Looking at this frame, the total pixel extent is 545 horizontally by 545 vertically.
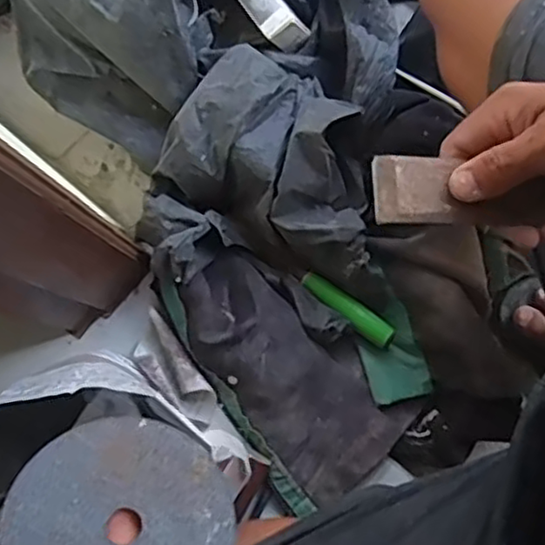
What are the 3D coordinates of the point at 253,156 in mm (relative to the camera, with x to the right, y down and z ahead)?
(-18, -114, 657)

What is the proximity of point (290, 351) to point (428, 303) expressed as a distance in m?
0.145

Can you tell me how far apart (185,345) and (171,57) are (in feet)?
0.953

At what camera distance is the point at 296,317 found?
2.250 ft

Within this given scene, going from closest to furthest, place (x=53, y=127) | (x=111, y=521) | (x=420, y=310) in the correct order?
(x=111, y=521), (x=420, y=310), (x=53, y=127)

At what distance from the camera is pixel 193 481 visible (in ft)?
1.130

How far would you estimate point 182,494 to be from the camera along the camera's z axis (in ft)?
1.115

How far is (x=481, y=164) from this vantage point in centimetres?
34.4

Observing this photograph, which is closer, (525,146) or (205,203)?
(525,146)

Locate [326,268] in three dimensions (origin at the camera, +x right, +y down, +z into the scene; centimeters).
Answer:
(5.6, -0.5, 69.6)

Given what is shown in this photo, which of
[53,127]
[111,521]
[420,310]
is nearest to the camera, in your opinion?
[111,521]

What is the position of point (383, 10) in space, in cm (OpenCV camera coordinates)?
(12.1, -28.6, 71.2)

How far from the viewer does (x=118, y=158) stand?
31.49 inches

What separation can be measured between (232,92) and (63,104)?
0.200m

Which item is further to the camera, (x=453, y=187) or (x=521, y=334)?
(x=521, y=334)

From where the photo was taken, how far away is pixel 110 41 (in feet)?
2.197

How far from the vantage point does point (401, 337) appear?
2.299 ft

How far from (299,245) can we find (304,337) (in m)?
0.092

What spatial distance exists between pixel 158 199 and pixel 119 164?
0.450 ft

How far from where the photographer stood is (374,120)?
702 mm

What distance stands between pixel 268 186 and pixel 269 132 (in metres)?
0.055

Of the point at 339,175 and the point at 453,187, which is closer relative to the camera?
the point at 453,187

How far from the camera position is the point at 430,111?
2.323 feet
